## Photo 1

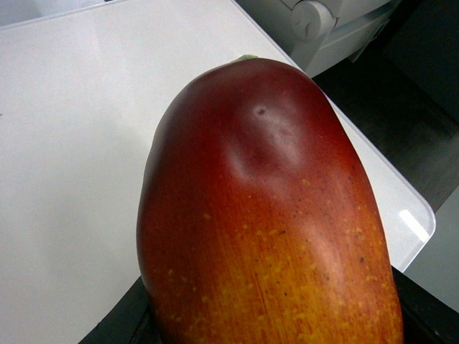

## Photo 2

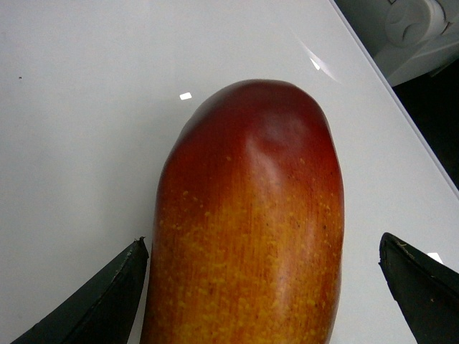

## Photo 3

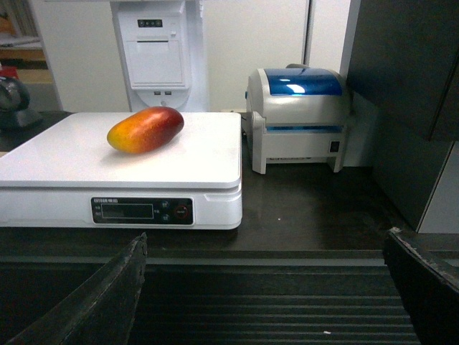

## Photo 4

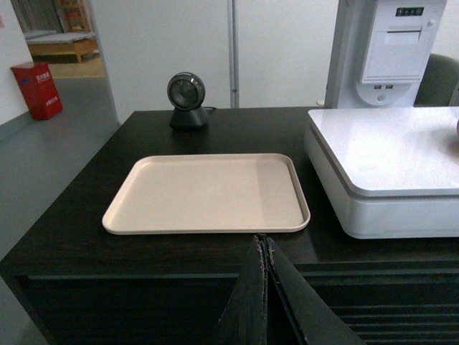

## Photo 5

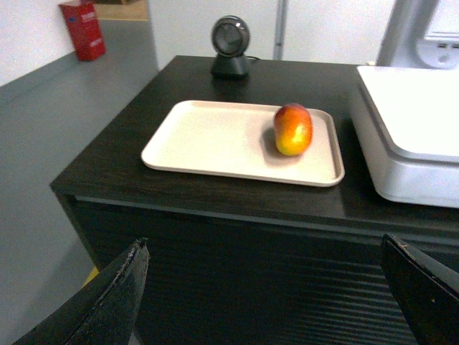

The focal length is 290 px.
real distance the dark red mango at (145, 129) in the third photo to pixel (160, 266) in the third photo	7.5 inches
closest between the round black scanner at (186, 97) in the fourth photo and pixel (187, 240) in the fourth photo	Pixel (187, 240) in the fourth photo
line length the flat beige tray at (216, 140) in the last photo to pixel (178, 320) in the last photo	14.5 inches
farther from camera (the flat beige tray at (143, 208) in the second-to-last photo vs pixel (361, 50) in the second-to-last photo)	Pixel (361, 50) in the second-to-last photo
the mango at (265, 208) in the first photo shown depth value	2.4 inches
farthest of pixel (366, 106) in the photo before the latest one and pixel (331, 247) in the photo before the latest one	Pixel (366, 106) in the photo before the latest one
